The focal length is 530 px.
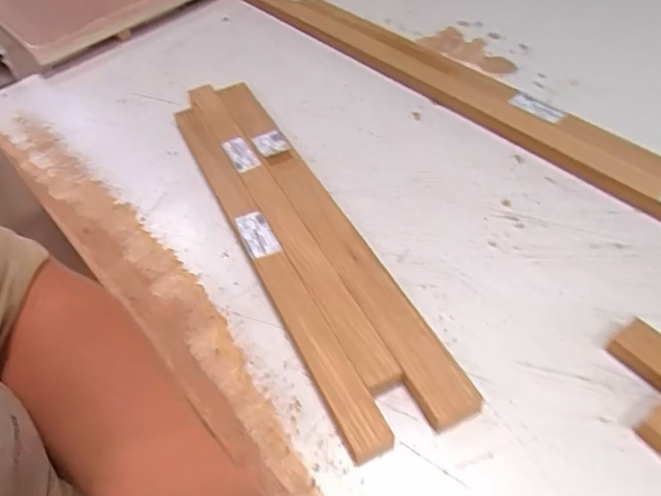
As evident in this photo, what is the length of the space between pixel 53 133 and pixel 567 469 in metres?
0.676

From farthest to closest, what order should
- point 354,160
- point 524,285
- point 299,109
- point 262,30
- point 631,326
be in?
point 262,30
point 299,109
point 354,160
point 524,285
point 631,326

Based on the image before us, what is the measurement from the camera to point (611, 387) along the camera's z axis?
0.415 meters

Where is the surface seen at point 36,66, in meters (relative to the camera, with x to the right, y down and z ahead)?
(-0.451, -0.278, 0.787)

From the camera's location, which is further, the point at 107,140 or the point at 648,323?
the point at 107,140

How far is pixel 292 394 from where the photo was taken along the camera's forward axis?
42.2cm

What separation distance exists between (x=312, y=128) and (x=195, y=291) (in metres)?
0.259

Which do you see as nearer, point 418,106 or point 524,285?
point 524,285

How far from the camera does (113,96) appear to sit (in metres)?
0.737

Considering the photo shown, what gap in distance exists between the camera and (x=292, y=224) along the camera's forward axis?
1.686 ft

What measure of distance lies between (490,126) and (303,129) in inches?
8.55

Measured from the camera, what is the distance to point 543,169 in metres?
0.581

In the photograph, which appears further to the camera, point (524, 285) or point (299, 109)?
point (299, 109)

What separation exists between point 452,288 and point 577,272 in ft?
0.367

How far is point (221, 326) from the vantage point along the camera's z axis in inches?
18.23

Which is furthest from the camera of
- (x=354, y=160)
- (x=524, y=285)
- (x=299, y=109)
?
(x=299, y=109)

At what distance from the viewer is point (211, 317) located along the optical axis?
471mm

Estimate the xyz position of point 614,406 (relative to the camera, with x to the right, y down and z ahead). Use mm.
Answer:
(210, 117, 405)

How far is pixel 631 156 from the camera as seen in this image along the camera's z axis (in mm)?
568

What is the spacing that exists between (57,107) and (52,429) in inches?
24.89

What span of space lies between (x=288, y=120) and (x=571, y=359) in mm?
404

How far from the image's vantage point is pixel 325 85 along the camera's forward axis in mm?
702

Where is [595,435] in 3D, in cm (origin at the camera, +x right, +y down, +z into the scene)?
(19.1, 13.5, 39.4)
